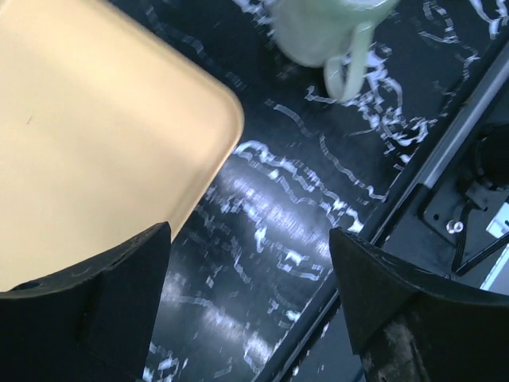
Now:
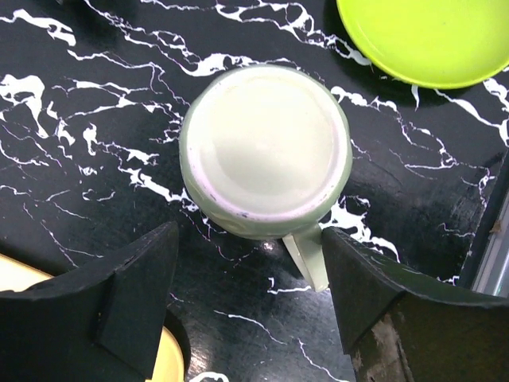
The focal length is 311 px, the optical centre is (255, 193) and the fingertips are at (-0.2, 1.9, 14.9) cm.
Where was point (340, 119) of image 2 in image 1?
out of view
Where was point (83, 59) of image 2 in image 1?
out of view
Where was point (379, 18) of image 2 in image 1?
out of view
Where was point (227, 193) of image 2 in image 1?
out of view
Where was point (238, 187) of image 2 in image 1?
out of view
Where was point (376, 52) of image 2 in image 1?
out of view
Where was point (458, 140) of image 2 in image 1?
[461, 25]
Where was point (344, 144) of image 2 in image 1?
out of view
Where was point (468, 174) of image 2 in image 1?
[460, 52]
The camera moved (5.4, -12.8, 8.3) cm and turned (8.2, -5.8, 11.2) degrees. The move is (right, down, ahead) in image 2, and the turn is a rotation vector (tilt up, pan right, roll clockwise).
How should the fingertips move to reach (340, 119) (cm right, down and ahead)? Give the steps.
Same point in image 1: out of view, so can't triangulate
Estimated depth ≈ 13.9 cm
Right of the camera = (x − centre x) × depth / focal length = (340 − 255) × 13.9 / 311 = 3.8 cm
Down from the camera = (y − centre y) × depth / focal length = (119 − 193) × 13.9 / 311 = -3.3 cm
Offset = (right, down, depth) − fingertips = (3.8, -3.3, 13.9) − (-0.2, 1.9, 14.9) = (4.0, -5.2, -1.0) cm
If I closed now, would that point be between the fingertips? no
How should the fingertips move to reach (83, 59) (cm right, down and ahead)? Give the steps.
Same point in image 1: out of view, so can't triangulate
Estimated depth ≈ 23.1 cm
Right of the camera ≈ -13.0 cm
Down from the camera ≈ -10.1 cm
Offset = (right, down, depth) − fingertips = (-13.0, -10.1, 23.1) − (-0.2, 1.9, 14.9) = (-12.8, -12.0, 8.2) cm
If I closed now, would that point be between the fingertips? no
